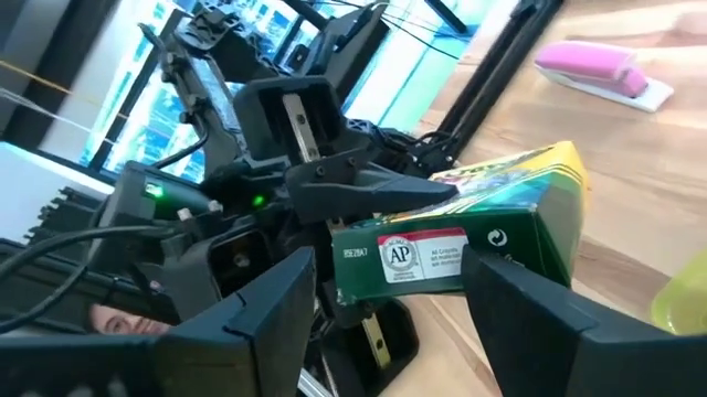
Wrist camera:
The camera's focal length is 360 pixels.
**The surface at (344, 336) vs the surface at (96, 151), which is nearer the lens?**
surface at (344, 336)

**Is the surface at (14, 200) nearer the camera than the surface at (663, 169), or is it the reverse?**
surface at (663, 169)

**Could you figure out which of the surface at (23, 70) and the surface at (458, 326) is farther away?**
surface at (23, 70)

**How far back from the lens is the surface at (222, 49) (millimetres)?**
402

